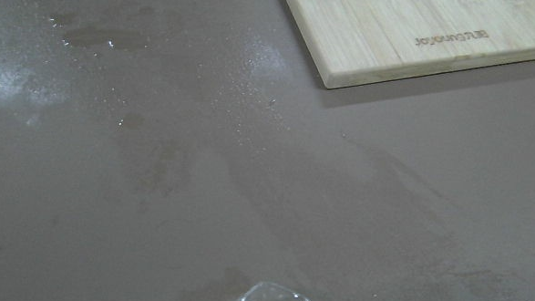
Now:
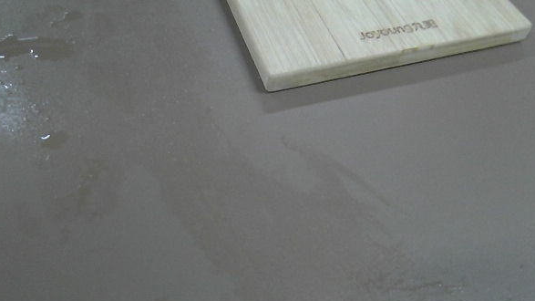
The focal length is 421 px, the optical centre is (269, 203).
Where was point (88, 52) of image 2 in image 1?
[161, 44]
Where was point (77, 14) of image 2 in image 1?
[150, 9]
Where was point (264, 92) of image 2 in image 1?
[324, 89]
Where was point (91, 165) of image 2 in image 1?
[166, 145]
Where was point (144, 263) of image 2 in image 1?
[215, 235]
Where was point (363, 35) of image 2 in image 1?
[418, 41]
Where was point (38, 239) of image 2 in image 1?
[119, 208]
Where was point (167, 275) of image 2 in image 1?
[236, 247]
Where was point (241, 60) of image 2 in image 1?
[302, 59]
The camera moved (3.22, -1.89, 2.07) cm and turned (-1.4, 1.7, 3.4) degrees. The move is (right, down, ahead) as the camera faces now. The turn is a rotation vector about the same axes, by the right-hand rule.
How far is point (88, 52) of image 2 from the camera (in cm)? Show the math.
In image 1: (161, 44)
Lens distortion: small
Corrected for the turn = (161, 44) rotated by (1.4, -1.7, -3.4) degrees = (137, 38)
Disparity in x = 137 − 88 = 49 px
Pixels from centre = 137 − 269 = -132 px
Depth = (focal length × move right − pixels from centre × move ahead) / disparity = (421 × 3.22 − (-132) × 2.07) / 49 = (1355.62 − (-273.24)) / 49 = 1628.86 / 49 = 33.2 cm
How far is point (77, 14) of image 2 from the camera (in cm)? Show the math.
In image 1: (150, 9)
Lens distortion: small
Corrected for the turn = (150, 9) rotated by (1.4, -1.7, -3.4) degrees = (123, 2)
Disparity in x = 123 − 77 = 46 px
Pixels from centre = 123 − 269 = -146 px
Depth = (focal length × move right − pixels from centre × move ahead) / disparity = (421 × 3.22 − (-146) × 2.07) / 46 = (1355.62 − (-302.22)) / 46 = 1657.84 / 46 = 36.0 cm
